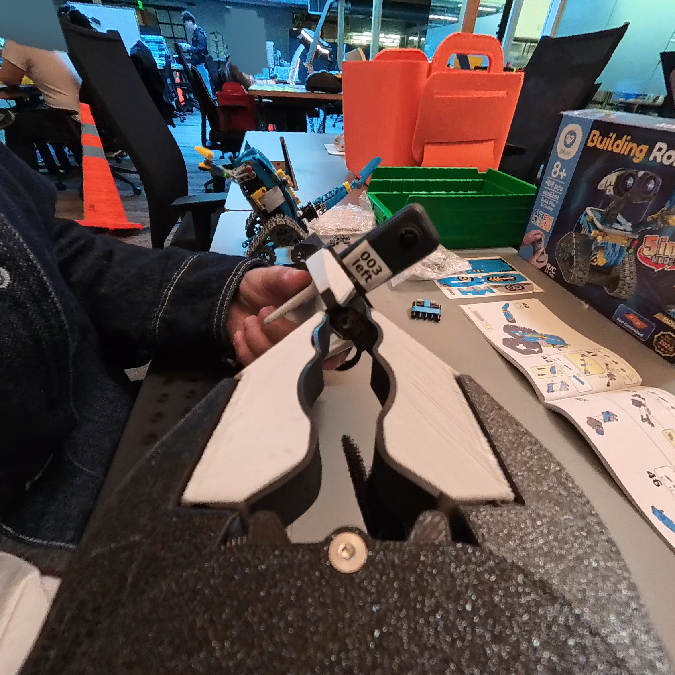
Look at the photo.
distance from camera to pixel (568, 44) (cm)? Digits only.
106.9
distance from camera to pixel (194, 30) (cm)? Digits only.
378.7
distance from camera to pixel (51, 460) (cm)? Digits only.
24.4
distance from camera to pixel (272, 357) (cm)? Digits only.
10.3
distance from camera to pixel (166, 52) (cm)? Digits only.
481.0
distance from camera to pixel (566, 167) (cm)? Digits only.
47.6
